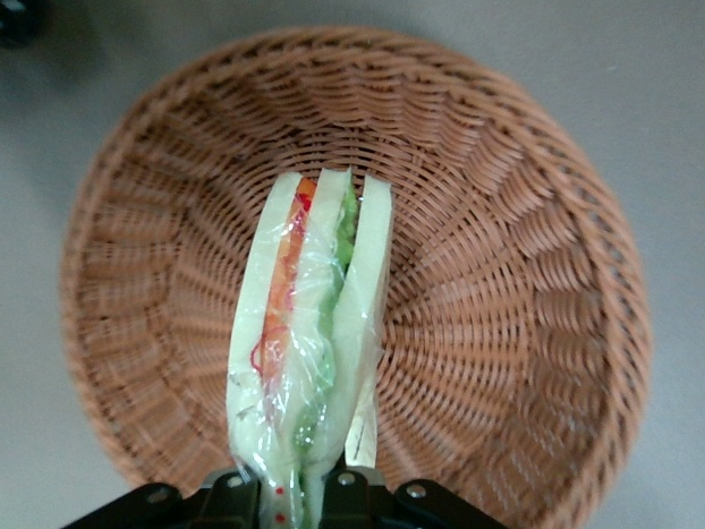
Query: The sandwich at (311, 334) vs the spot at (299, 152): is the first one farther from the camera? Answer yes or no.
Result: no
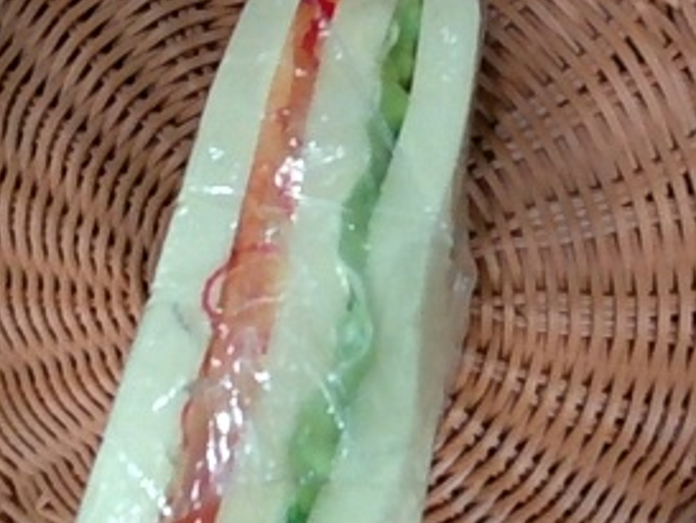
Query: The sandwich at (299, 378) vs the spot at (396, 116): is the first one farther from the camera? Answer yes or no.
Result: no
